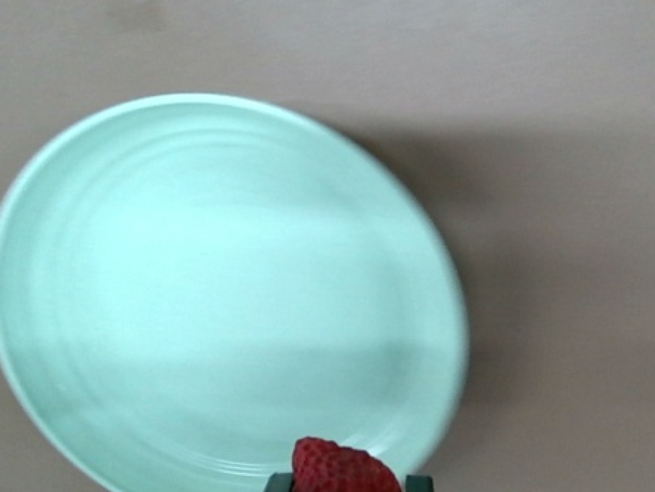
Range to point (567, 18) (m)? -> Estimated at 0.209 m.
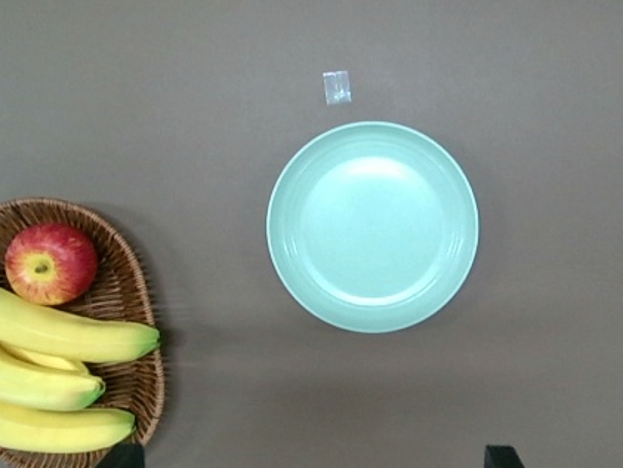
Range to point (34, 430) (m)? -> Estimated at 0.522 m.
